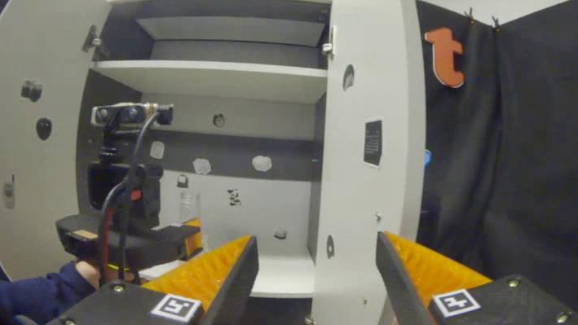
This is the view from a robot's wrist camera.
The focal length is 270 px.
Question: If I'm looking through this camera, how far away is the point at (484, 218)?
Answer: About 84.6 centimetres.

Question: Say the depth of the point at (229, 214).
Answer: Maybe 71.6 centimetres.

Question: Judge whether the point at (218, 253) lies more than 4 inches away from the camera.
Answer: yes

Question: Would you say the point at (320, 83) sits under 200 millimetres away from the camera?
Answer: no

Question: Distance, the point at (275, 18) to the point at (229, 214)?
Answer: Straight line: 58.5 centimetres.

